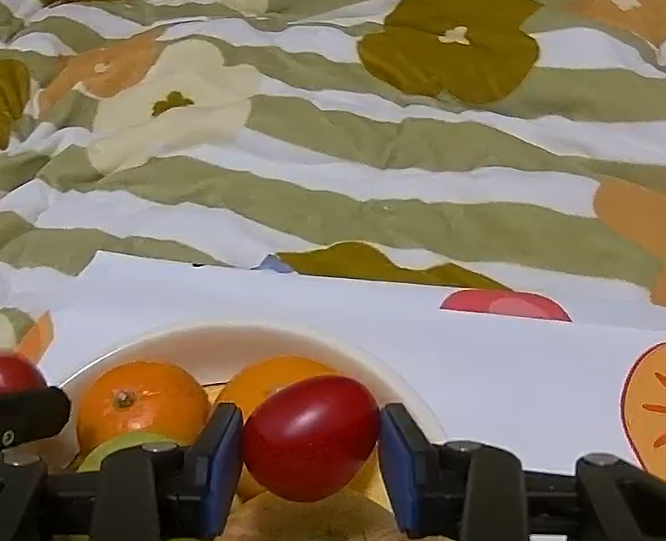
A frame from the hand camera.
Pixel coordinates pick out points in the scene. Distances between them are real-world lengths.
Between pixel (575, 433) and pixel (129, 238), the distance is 21.7 in.
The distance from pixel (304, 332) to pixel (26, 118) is 32.5 in.
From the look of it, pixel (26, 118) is 35.1 in from the camera.
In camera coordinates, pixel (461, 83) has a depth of 30.2 in.
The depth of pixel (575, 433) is 9.9 in.
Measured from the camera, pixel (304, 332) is 10.5 in away.
